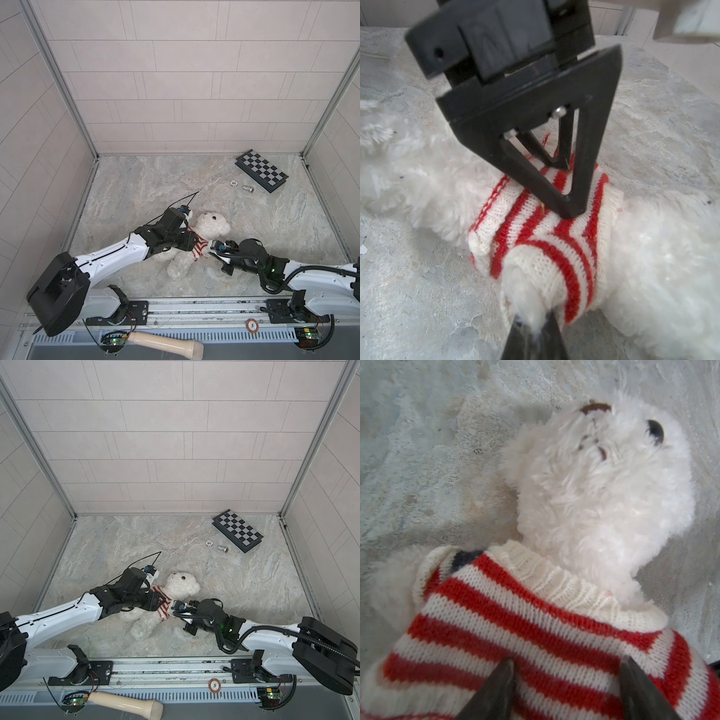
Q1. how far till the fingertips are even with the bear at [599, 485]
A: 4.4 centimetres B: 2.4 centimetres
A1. A

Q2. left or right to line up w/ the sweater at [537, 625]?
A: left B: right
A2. A

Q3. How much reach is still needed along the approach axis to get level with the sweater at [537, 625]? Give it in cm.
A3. 0.7 centimetres

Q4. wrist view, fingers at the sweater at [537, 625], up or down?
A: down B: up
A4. B

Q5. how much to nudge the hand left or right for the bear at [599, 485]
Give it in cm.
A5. right: 1.8 centimetres

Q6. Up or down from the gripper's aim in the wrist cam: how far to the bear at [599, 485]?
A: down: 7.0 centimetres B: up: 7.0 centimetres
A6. B

